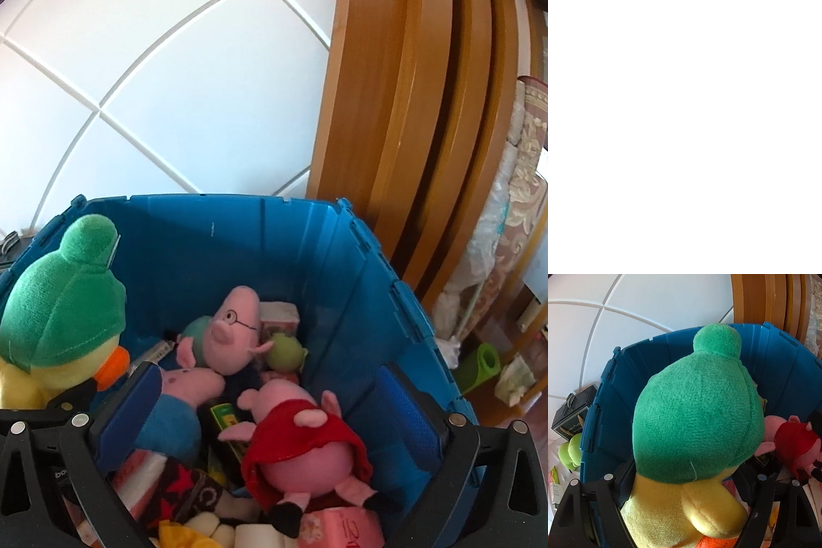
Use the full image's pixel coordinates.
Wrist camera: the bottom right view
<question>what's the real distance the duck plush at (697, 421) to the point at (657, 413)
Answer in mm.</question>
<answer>roughly 22 mm</answer>
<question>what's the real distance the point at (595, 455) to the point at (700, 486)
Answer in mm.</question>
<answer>roughly 118 mm</answer>
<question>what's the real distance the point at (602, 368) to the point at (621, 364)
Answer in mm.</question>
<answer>roughly 311 mm</answer>
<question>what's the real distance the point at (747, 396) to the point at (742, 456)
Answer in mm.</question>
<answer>roughly 36 mm</answer>
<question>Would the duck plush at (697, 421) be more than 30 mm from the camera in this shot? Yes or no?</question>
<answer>yes</answer>
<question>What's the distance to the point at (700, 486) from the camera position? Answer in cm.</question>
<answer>roughly 6.8 cm</answer>
